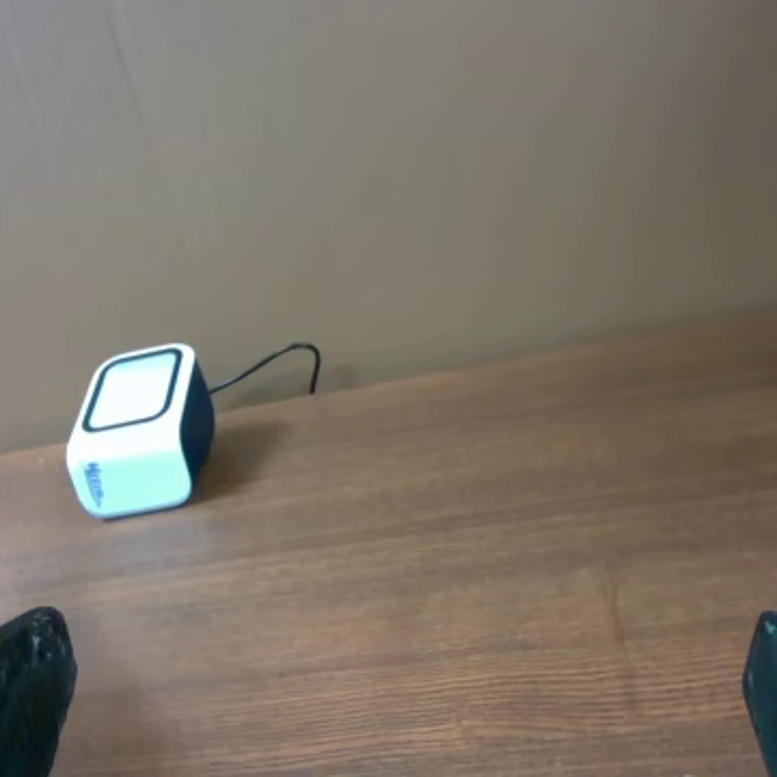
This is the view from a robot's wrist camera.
Does the white barcode scanner need to be pushed right or left to be horizontally centred in the photo?
right
Can you confirm whether the white barcode scanner is wider than 7 cm? Return a boolean.
true
